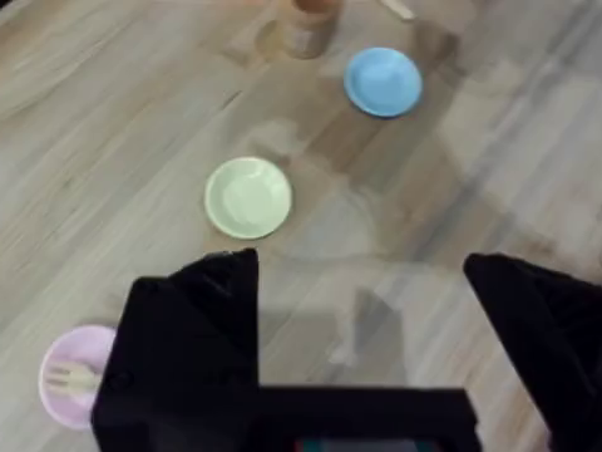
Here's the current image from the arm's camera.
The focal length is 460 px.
**Question:** Estimate the distance between the camera and pixel (369,136).
a) 47.0 centimetres b) 74.9 centimetres c) 119.5 centimetres
**Answer:** a) 47.0 centimetres

**Question:** Pixel (139,127) is how far from the camera?
a) 17.4 centimetres b) 68.4 centimetres c) 27.5 centimetres d) 43.4 centimetres
**Answer:** d) 43.4 centimetres

**Question:** Which is further off, pixel (400,217) or pixel (488,23)?
a) pixel (488,23) b) pixel (400,217)
**Answer:** a) pixel (488,23)

**Question:** what depth is pixel (69,89) at
a) 25.5 centimetres b) 73.3 centimetres c) 124.3 centimetres d) 43.2 centimetres
**Answer:** d) 43.2 centimetres

**Question:** Let me know the depth of pixel (399,337).
a) 41.8 centimetres b) 20.6 centimetres
**Answer:** a) 41.8 centimetres

